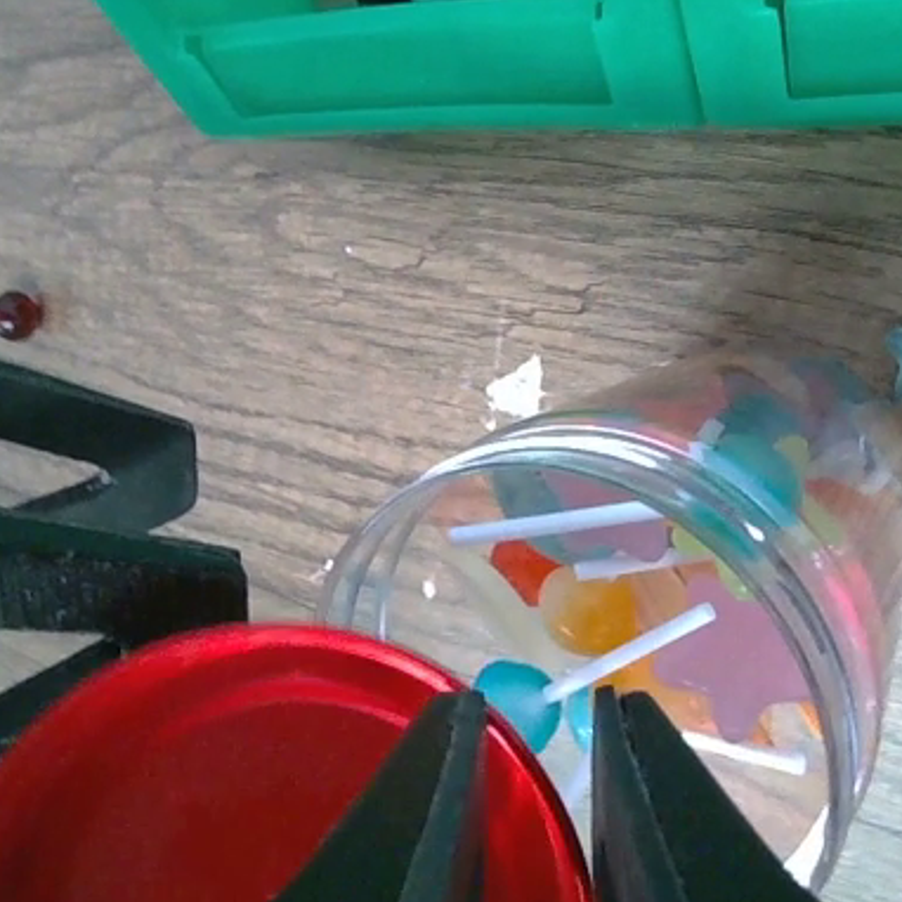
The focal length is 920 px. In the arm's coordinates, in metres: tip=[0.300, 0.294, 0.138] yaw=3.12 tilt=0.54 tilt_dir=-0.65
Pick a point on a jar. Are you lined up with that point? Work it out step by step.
Jar: at (740, 482)
Going straight down, the gripper lands at: (537, 745)
Error right in the image ≈ 0.014 m
Error up in the image ≈ 0.023 m
Image right, in the arm's axes = (cos(yaw), sin(yaw)) = (cos(3.12), sin(3.12)) = (-1.000, 0.022)
Image up, in the arm's axes = (-sin(yaw), cos(yaw)) = (-0.022, -1.000)
Move = error right × image right + error up × image up = 0.014 × (-1.000, 0.022) + 0.023 × (-0.022, -1.000) = (-0.015, -0.023) m
Goal = tip + move = (0.300, 0.294) + (-0.015, -0.023) = (0.285, 0.271) m
Distance to move = √((-0.015)² + (-0.023)²) = 0.027 m
Lined up (within 0.02 m)? 0.027 ≥ 0.02, so no
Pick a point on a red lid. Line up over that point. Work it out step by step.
Red lid: at (173, 792)
Going straight down, the gripper lands at: (537, 745)
Error right in the image ≈ -0.035 m
Error up in the image ≈ -0.007 m
Image right, in the arm's axes = (cos(yaw), sin(yaw)) = (cos(3.12), sin(3.12)) = (-1.000, 0.022)
Image up, in the arm's axes = (-sin(yaw), cos(yaw)) = (-0.022, -1.000)
Move = error right × image right + error up × image up = -0.035 × (-1.000, 0.022) + (-0.007) × (-0.022, -1.000) = (0.035, 0.006) m
Goal = tip + move = (0.300, 0.294) + (0.035, 0.006) = (0.335, 0.300) m
Distance to move = √(0.035² + 0.006²) = 0.036 m
Already lined up (within 0.02 m)? 0.036 ≥ 0.02, so no
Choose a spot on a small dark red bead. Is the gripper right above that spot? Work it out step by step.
Small dark red bead: at (15, 312)
Going straight down, the gripper lands at: (537, 745)
Error right in the image ≈ -0.232 m
Error up in the image ≈ 0.040 m
Image right, in the arm's axes = (cos(yaw), sin(yaw)) = (cos(3.12), sin(3.12)) = (-1.000, 0.022)
Image up, in the arm's axes = (-sin(yaw), cos(yaw)) = (-0.022, -1.000)
Move = error right × image right + error up × image up = -0.232 × (-1.000, 0.022) + 0.040 × (-0.022, -1.000) = (0.231, -0.045) m
Goal = tip + move = (0.300, 0.294) + (0.231, -0.045) = (0.531, 0.249) m
Distance to move = √(0.231² + (-0.045)²) = 0.235 m
Lined up (within 0.02 m)? 0.235 ≥ 0.02, so no
